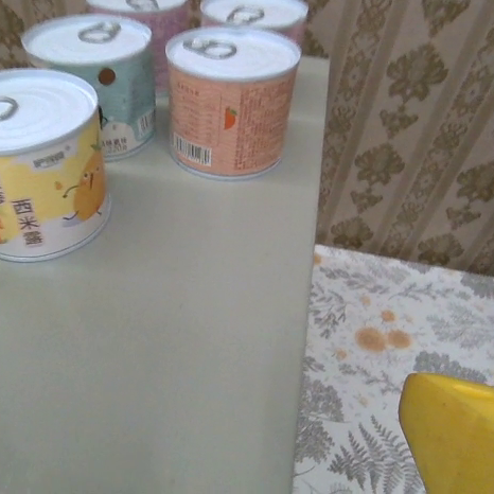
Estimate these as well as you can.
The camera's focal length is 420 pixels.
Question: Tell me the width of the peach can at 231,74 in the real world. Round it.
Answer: 7 cm

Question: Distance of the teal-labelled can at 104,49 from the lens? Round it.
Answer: 23 cm

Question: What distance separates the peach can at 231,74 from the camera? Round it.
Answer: 21 cm

